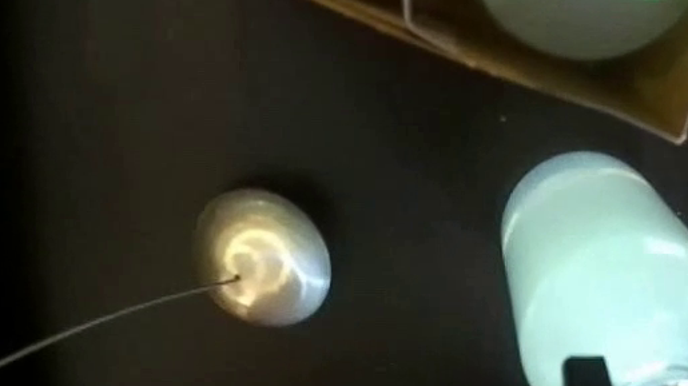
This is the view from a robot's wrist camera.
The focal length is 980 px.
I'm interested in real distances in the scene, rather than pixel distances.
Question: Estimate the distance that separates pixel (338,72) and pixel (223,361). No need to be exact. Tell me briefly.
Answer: That's roughly 98 mm.

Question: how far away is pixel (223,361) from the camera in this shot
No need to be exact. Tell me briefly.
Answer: Approximately 317 mm.

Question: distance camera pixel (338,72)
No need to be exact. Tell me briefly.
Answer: Somewhere near 295 mm.

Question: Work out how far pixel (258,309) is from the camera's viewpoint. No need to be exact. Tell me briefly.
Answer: The depth is 284 mm.

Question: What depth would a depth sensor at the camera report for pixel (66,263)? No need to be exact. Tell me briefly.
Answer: Pixel (66,263) sits about 315 mm away.

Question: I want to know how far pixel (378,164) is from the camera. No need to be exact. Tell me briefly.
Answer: Somewhere near 299 mm.

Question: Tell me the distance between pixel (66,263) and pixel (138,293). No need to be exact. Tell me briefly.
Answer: Around 22 mm, point to point.

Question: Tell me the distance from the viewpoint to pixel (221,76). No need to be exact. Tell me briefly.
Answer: Depth: 298 mm.

